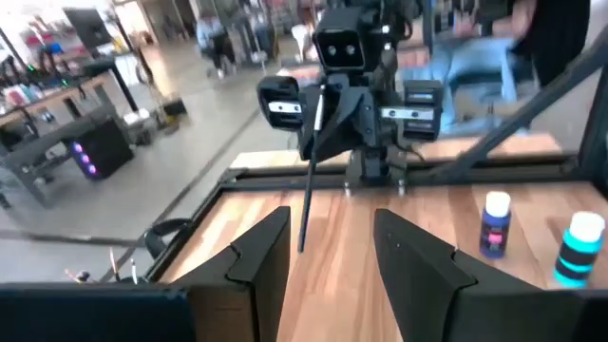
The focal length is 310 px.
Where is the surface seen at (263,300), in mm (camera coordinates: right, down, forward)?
(-9, 28, 67)

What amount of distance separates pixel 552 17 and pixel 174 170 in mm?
2923

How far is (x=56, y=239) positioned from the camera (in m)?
2.354

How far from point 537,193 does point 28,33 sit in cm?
434.4

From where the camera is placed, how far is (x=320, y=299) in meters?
0.455

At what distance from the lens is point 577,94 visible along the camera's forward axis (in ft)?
1.538

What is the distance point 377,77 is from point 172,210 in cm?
238.5

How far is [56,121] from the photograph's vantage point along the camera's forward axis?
3.044 m

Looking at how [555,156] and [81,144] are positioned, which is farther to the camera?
[81,144]

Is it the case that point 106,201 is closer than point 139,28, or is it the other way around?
point 106,201

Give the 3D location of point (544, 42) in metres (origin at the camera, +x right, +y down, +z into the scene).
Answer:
(1.079, -0.592, 1.375)

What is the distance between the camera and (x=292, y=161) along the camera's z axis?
31.40 inches

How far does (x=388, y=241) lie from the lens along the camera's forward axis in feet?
0.298

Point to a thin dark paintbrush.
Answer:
(309, 180)

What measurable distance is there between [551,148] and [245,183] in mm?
662

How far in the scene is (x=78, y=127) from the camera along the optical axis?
2952mm

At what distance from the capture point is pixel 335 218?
597mm

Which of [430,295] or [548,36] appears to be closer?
[430,295]
